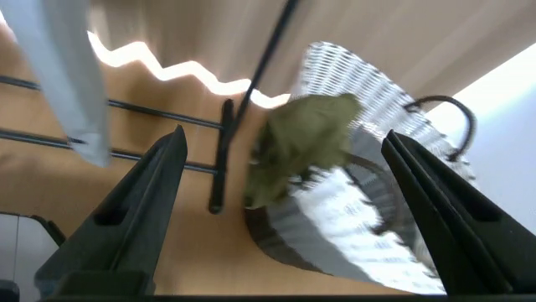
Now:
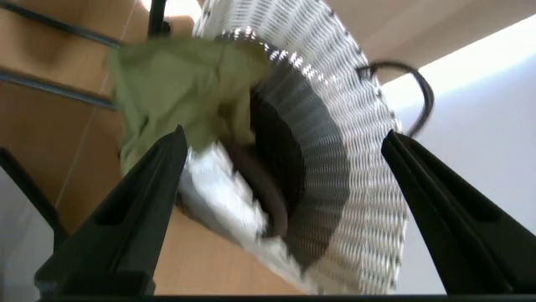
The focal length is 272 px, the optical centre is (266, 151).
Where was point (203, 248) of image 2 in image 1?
[287, 271]
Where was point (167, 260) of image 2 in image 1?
[260, 284]
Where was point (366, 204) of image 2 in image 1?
hidden
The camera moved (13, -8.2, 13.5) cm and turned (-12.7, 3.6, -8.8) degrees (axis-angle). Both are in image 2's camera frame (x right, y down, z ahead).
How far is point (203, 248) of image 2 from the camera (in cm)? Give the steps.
Same point in image 1: (287, 271)
Lens distortion: small
Without the rotation = (287, 271) rotated by (12.7, -3.6, 8.8) degrees = (256, 205)
Disparity in x = 256 - 203 = 53 px
Pixels from centre = 256 - 266 = -10 px
Depth = (focal length × move right - pixels from centre × move ahead) / disparity = (272 × 13 - (-10) × 13.5) / 53 = (3536 - (-135)) / 53 = 3671 / 53 = 69.3 cm
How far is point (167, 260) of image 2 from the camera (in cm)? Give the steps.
Same point in image 1: (260, 284)
Lens distortion: small
Without the rotation = (260, 284) rotated by (12.7, -3.6, 8.8) degrees = (230, 213)
Disparity in x = 230 - 167 = 63 px
Pixels from centre = 230 - 266 = -36 px
Depth = (focal length × move right - pixels from centre × move ahead) / disparity = (272 × 13 - (-36) × 13.5) / 63 = (3536 - (-486)) / 63 = 4022 / 63 = 63.8 cm
